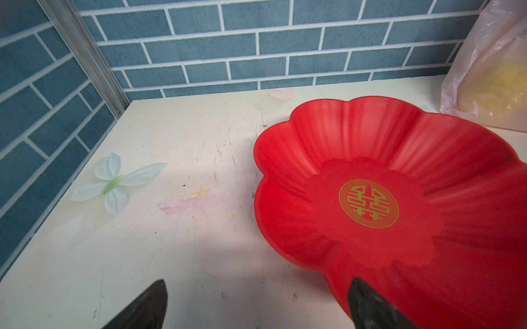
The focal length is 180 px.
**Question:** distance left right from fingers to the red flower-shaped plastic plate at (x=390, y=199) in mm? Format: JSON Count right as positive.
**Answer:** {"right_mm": 153}

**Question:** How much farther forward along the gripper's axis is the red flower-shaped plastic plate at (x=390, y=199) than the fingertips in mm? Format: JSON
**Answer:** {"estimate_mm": 112}

